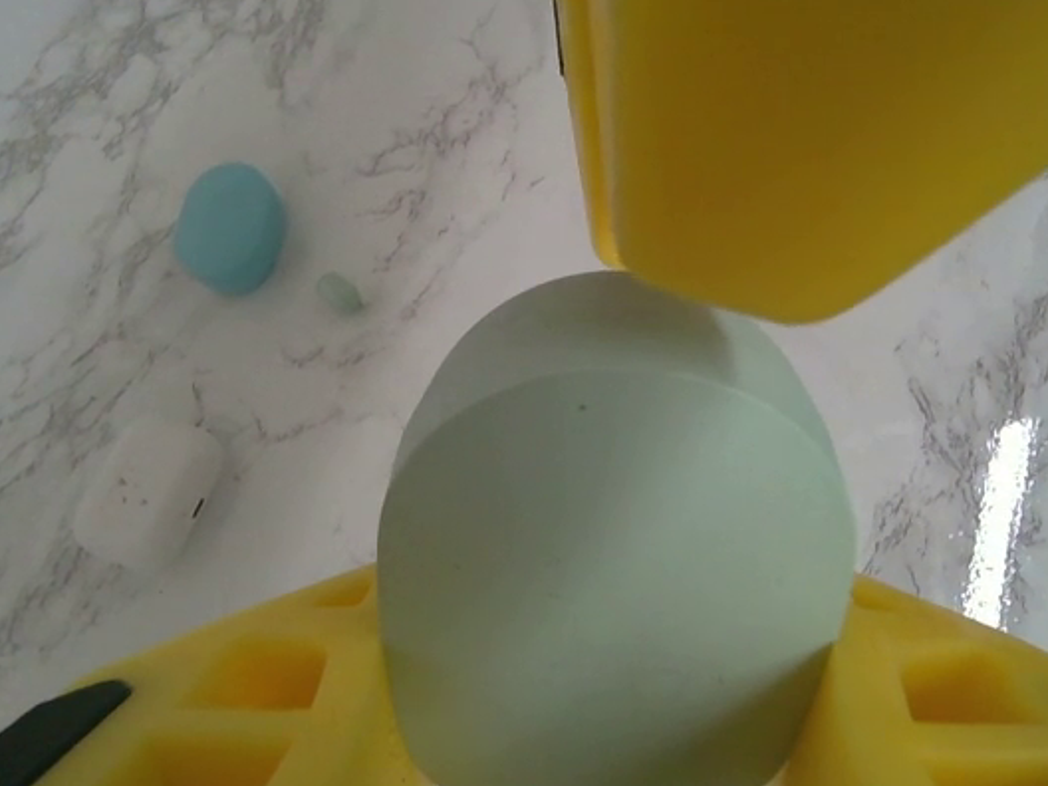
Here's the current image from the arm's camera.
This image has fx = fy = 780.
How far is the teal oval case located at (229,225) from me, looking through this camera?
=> 343 mm
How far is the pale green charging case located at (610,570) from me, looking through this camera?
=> 61 mm
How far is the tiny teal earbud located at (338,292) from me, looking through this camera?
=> 343 mm
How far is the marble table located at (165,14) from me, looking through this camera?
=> 424 mm
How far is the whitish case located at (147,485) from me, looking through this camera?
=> 305 mm
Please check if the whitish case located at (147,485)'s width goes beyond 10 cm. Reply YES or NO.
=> NO
